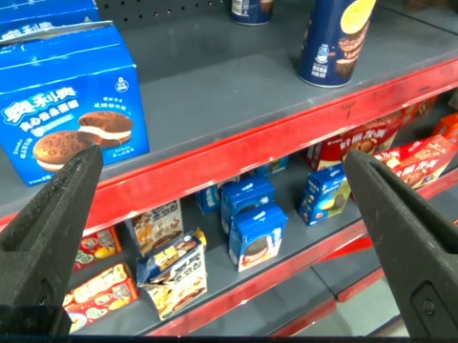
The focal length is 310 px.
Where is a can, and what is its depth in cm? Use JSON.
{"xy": [335, 36], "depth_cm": 31.9}
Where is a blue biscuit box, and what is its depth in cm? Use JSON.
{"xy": [326, 189], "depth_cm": 63.6}
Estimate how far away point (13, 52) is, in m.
0.236
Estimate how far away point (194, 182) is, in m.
0.302
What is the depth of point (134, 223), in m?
0.574
